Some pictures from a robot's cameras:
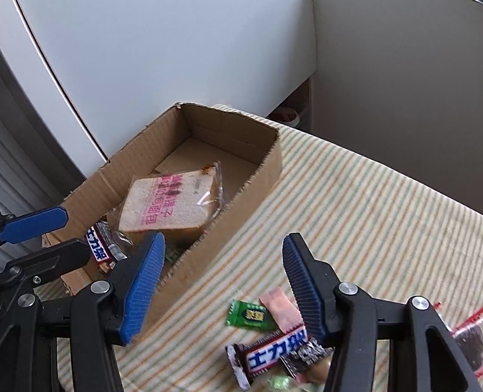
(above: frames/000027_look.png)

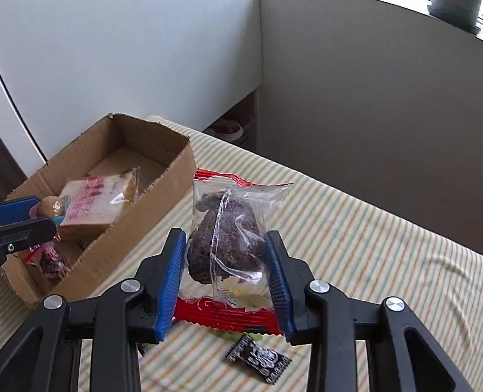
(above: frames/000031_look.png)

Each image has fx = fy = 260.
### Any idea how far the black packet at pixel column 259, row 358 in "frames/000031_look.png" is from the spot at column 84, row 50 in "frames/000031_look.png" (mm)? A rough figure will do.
431

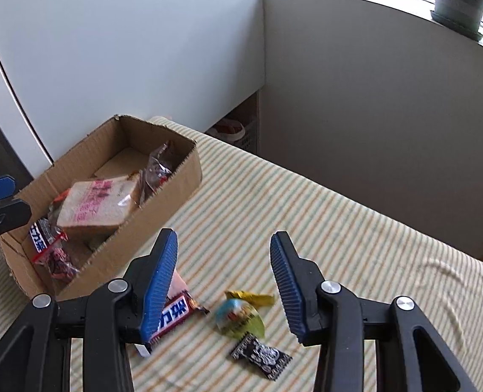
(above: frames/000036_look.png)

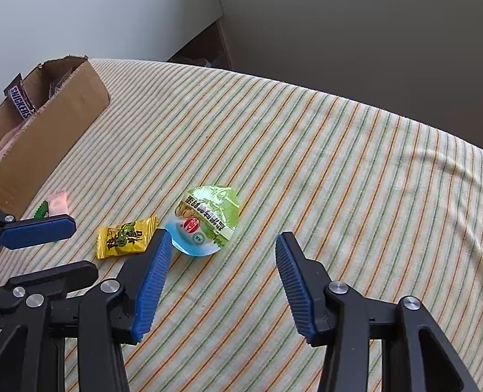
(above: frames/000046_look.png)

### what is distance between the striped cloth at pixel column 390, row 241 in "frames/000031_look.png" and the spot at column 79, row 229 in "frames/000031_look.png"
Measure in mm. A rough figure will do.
347

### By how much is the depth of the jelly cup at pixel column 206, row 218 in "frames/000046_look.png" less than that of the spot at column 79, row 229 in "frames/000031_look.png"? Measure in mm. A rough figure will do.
97

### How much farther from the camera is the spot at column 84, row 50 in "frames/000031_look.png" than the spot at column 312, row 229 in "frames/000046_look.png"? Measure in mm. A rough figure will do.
125

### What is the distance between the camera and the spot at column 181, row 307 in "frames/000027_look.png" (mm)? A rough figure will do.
234

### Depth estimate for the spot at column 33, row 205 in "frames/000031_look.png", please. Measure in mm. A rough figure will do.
155

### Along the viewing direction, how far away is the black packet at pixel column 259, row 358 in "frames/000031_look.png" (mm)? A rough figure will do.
192

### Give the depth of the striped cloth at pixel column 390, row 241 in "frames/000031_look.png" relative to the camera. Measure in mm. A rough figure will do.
261

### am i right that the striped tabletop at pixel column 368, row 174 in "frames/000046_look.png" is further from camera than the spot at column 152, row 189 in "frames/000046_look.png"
no

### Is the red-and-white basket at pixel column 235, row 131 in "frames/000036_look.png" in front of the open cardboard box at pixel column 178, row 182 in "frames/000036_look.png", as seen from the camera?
no

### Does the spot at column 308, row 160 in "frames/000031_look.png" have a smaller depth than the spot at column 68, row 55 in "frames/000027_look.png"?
no

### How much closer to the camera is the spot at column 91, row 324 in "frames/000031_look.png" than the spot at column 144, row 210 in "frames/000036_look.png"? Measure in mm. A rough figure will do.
183

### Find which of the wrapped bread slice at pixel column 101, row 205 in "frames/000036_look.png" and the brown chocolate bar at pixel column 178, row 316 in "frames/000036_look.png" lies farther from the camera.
wrapped bread slice

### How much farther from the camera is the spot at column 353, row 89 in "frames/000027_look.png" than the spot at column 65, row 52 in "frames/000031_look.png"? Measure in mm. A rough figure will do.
391

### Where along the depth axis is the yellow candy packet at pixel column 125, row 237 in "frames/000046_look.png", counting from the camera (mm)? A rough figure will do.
164

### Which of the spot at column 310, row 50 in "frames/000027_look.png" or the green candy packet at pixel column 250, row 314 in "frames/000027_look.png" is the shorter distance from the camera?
green candy packet at pixel column 250, row 314 in "frames/000027_look.png"

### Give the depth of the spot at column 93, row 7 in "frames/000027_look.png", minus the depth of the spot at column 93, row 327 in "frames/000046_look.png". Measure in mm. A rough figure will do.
149

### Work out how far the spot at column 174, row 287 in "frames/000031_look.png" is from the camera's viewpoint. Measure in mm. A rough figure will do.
93

